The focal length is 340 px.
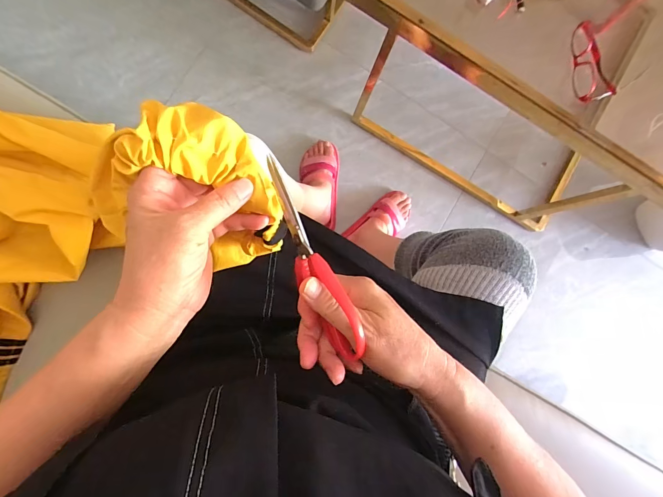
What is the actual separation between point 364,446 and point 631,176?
666 millimetres

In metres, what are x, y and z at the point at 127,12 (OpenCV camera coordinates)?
(-0.524, -0.608, 0.870)

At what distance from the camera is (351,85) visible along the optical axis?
0.908 meters

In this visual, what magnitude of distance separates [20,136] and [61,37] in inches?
28.41

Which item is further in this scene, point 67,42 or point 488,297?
point 67,42

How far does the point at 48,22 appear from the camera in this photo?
2.773ft

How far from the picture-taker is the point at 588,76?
546 millimetres

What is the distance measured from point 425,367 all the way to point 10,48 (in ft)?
3.926

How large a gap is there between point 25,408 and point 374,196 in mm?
825

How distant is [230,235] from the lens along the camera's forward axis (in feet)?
1.066

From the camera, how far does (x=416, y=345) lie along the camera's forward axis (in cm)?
24.4

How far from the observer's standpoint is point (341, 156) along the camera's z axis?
3.017 ft

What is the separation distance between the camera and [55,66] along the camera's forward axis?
2.803 feet

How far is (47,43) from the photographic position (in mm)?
851

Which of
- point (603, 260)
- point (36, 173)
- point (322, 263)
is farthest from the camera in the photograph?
point (603, 260)

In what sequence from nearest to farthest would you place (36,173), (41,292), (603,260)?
(36,173) → (41,292) → (603,260)

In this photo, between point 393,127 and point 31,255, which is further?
point 393,127

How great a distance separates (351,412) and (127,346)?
0.159 metres

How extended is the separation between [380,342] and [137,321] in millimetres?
160

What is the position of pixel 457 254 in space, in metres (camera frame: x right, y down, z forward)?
(0.179, 0.008, 0.479)

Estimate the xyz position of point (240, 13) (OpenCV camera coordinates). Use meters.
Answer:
(-0.245, -0.629, 0.903)

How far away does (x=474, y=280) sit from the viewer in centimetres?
44.8

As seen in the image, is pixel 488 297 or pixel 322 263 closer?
pixel 322 263
